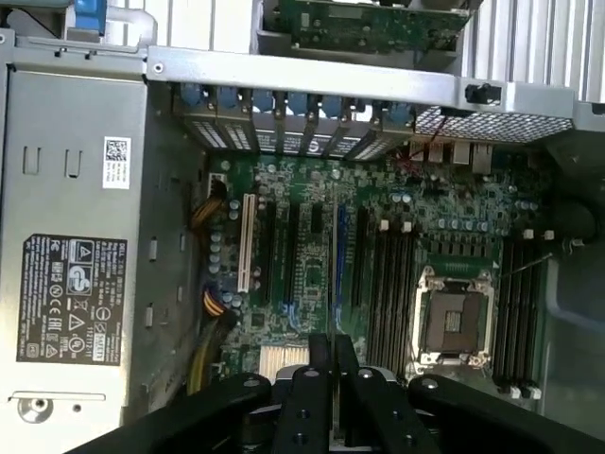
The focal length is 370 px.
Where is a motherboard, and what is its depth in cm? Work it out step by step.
Pixel: (412, 234)
Edge pixels: (206, 257), (537, 271)
Size in the image = √((537 − 206)² + (271 − 257)²) = 331 px
Actual size ≈ 31.1 cm
Depth = focal length × actual size ÷ size in the image = 370 × 31.1 ÷ 331 = 34.8 cm
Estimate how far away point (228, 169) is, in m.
0.33
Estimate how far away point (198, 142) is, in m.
0.29
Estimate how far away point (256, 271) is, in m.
0.33
